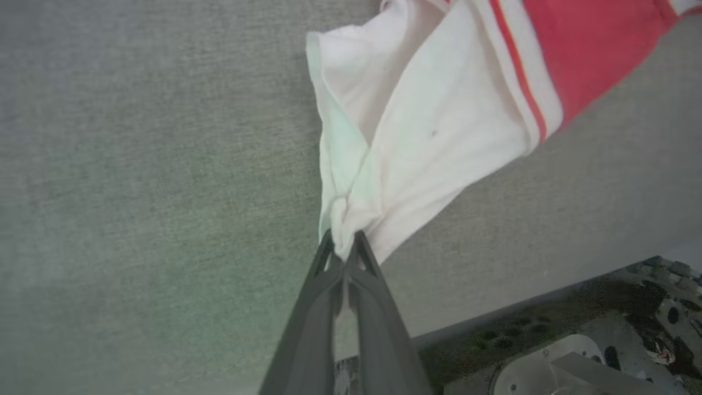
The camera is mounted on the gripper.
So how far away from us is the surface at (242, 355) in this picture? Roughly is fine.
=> 11 centimetres from the camera.
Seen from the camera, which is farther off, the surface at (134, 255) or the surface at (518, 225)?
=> Looks like the surface at (518, 225).
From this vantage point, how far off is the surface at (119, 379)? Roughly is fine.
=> It's about 10 centimetres away.
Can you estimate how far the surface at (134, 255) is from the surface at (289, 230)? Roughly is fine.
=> About 6 centimetres.
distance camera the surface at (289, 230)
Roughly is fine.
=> Around 11 centimetres.
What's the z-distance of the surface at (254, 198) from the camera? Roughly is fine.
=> About 11 centimetres from the camera.
